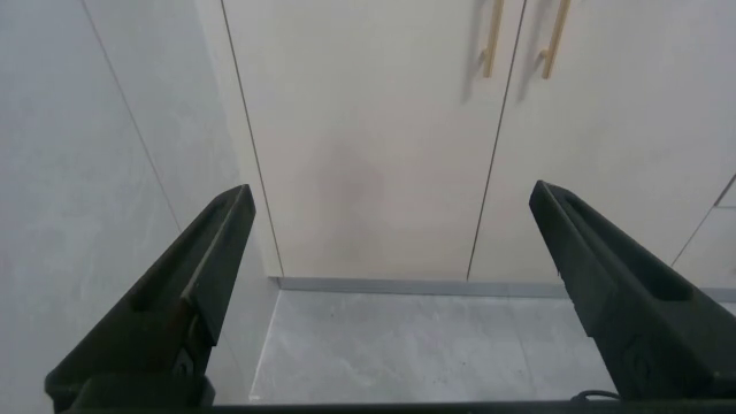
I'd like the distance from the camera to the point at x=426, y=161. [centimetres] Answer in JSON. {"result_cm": 60.4}
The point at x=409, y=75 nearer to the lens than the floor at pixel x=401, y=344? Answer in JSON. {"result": true}
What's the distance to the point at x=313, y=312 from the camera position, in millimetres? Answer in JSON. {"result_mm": 843}
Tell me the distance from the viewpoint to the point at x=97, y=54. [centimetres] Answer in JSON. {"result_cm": 31.9}
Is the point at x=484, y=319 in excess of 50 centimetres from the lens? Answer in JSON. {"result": true}
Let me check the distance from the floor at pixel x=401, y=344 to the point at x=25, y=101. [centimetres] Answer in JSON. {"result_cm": 71.4}
